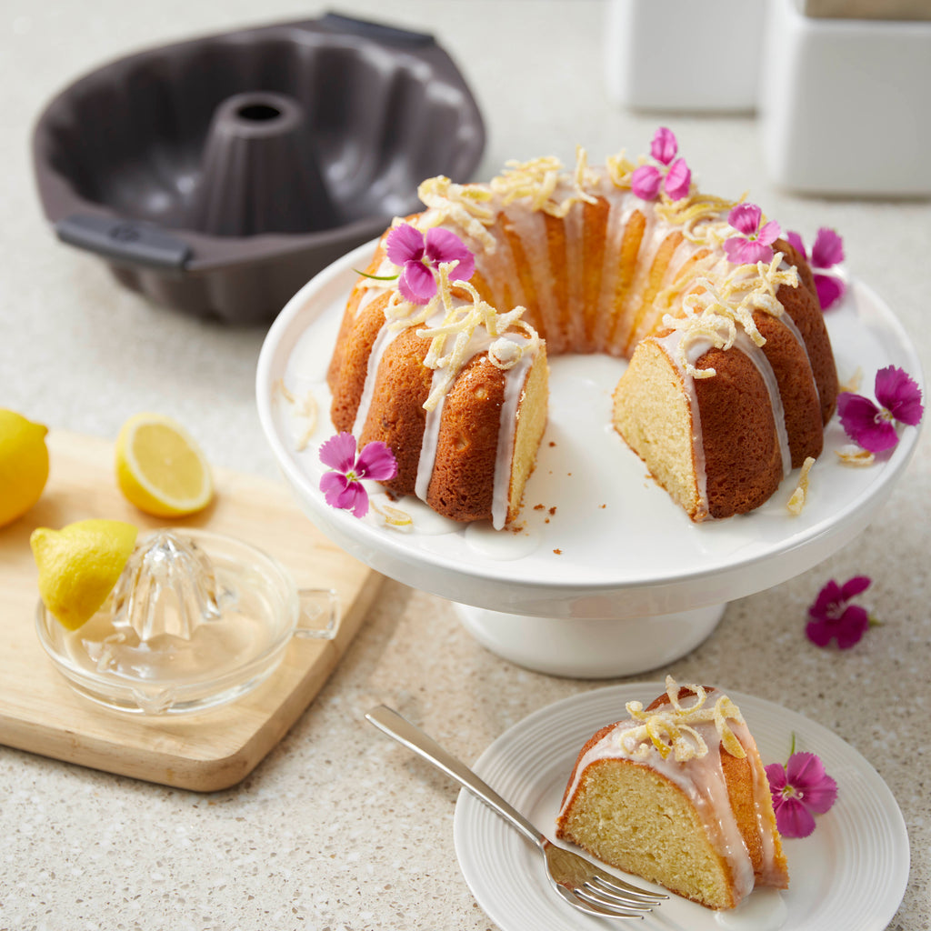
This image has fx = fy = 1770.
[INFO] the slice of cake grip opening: 8.0 cm
